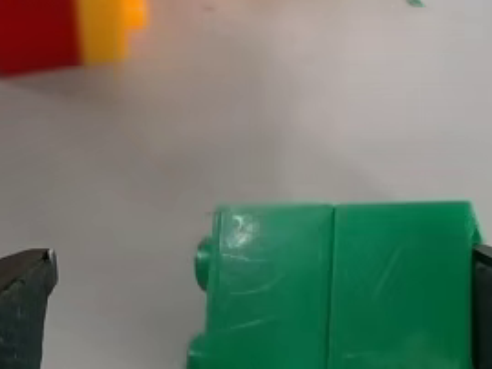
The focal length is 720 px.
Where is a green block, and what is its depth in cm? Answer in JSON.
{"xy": [256, 366], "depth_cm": 10.4}
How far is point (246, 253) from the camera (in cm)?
10.9
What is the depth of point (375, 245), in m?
0.103
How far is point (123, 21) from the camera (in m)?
0.148
